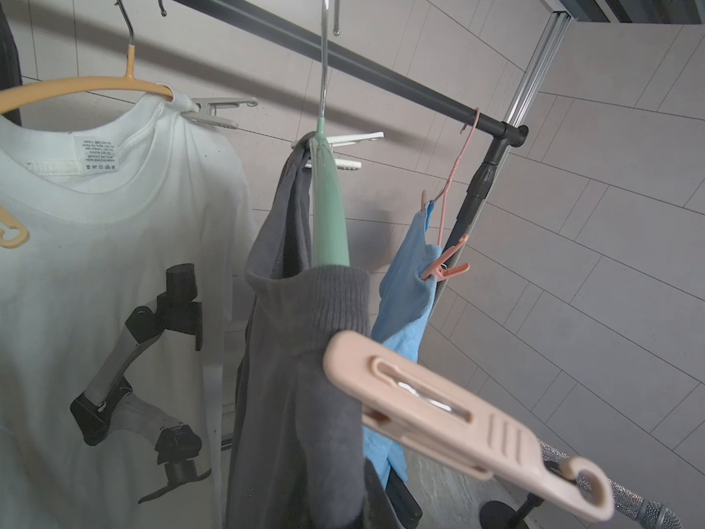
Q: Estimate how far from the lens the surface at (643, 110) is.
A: About 69.5 cm.
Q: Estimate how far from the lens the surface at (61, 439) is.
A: About 26.5 cm.
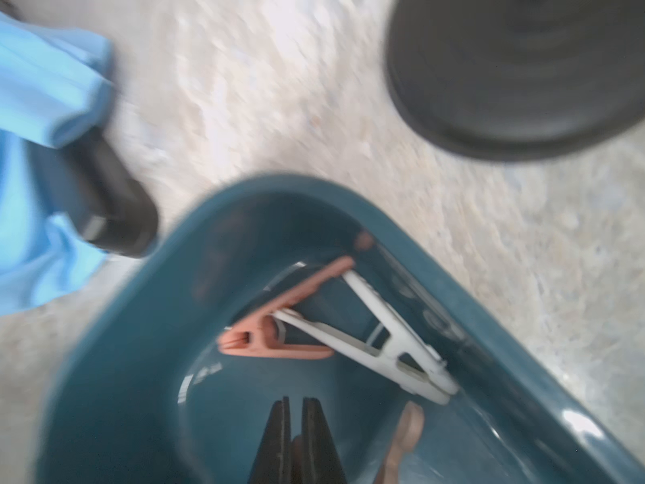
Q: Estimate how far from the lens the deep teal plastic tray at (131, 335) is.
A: About 10.5 cm.
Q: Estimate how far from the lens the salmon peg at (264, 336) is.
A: About 12.7 cm.
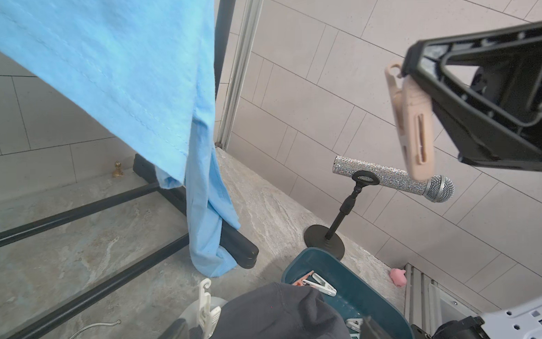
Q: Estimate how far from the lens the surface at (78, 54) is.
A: About 12.7 cm.
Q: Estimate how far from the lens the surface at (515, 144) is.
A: About 13.5 cm.
